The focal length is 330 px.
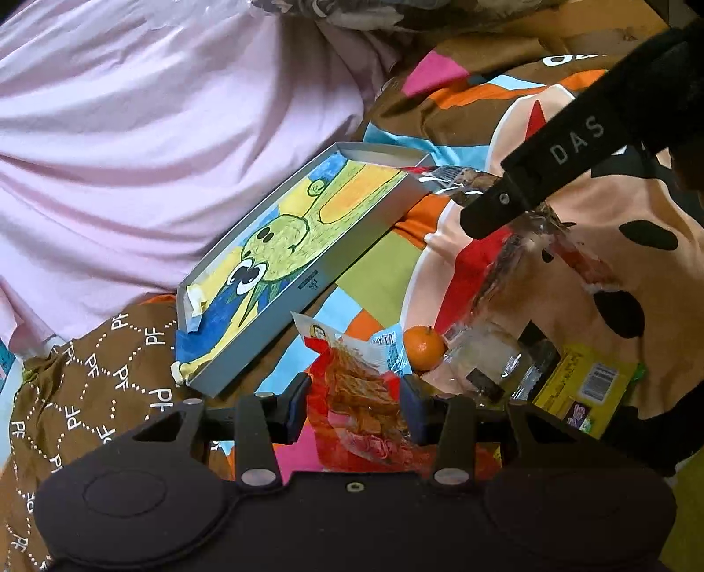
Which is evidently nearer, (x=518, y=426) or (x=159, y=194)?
(x=518, y=426)

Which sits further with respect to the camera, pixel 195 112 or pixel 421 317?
pixel 195 112

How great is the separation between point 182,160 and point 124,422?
410mm

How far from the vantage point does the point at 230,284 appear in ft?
1.465

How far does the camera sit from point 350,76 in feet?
1.710

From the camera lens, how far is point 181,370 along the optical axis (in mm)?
312

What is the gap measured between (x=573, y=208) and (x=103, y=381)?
1.694 feet

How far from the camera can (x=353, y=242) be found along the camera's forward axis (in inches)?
12.33

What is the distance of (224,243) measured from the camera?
492mm

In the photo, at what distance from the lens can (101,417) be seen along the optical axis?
0.925 ft

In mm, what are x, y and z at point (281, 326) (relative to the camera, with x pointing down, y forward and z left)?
(22, 318, 73)

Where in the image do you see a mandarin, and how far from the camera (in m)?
[423,347], 0.238 m

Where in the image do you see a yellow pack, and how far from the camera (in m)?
(585,387), 0.144 m

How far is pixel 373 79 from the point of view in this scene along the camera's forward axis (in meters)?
0.509

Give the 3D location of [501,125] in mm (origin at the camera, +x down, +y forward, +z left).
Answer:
(-182, 277, -149)

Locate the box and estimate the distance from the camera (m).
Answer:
(281, 246), 0.431 m

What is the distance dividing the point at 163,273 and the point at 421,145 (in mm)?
435

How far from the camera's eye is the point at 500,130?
0.279 metres

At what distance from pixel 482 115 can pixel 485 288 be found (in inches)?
8.14

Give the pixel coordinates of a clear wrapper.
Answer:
(484, 357)

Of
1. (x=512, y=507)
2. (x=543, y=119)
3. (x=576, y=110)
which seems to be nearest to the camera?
(x=512, y=507)
